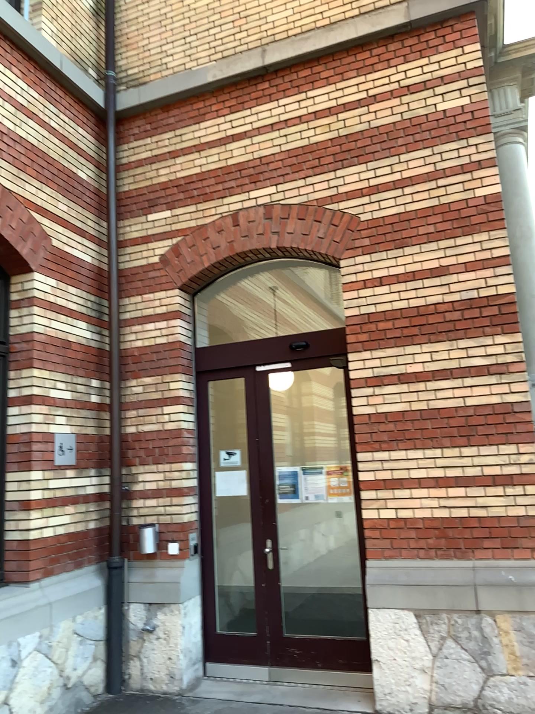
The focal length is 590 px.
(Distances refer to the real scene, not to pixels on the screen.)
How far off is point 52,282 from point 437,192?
317 cm

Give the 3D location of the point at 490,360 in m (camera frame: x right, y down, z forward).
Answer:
(1.63, 0.08, 4.29)

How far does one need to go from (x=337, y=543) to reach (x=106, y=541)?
1.88 m

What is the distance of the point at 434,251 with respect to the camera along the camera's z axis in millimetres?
4555

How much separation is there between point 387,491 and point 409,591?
2.29 feet

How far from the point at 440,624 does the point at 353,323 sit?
2.24 m

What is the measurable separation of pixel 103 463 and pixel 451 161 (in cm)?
370

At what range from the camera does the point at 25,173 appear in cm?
468

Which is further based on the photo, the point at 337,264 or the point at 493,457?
the point at 337,264

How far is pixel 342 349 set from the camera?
4754mm

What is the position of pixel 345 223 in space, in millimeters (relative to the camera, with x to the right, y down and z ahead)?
(650, -1034, 4855)

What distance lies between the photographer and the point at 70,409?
15.9 feet

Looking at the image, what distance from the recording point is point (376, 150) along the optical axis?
4918mm

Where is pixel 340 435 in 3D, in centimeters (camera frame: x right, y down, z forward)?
(62, 72, 495)

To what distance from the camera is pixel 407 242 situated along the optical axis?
464cm

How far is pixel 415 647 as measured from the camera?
13.3 ft

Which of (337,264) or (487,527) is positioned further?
(337,264)

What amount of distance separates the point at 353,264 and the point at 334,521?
2107mm

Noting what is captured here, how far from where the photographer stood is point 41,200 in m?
4.80

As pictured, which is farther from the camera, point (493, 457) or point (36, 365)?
point (36, 365)

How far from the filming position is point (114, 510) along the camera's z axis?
15.9 ft
